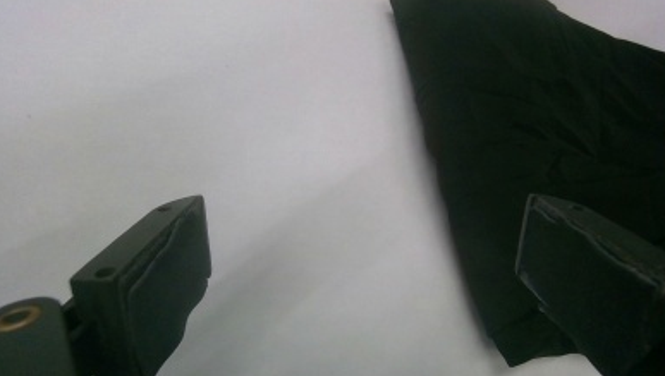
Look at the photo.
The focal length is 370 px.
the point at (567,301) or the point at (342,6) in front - The point at (567,301).
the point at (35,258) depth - 12.0 cm.
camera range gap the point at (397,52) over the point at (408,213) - 5.3 cm.
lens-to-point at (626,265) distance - 6.5 cm.
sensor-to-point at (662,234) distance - 19.7 cm.
